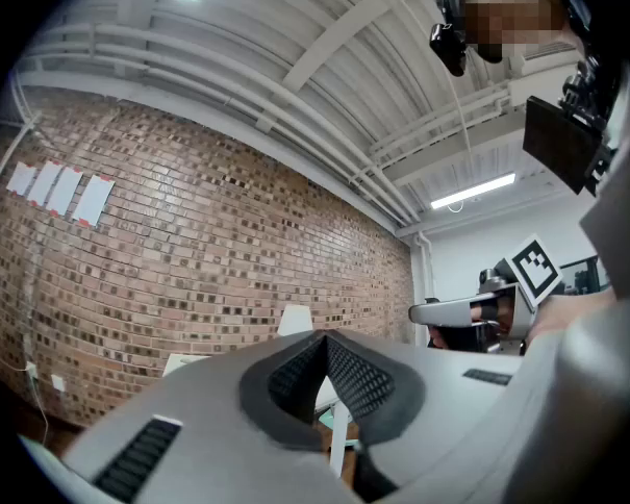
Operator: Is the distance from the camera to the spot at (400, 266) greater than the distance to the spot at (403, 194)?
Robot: Yes
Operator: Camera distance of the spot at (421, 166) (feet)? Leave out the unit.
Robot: 4.9
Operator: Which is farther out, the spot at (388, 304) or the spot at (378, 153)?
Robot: spot at (388, 304)
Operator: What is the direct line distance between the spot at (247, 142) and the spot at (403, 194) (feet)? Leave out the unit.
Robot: 7.5
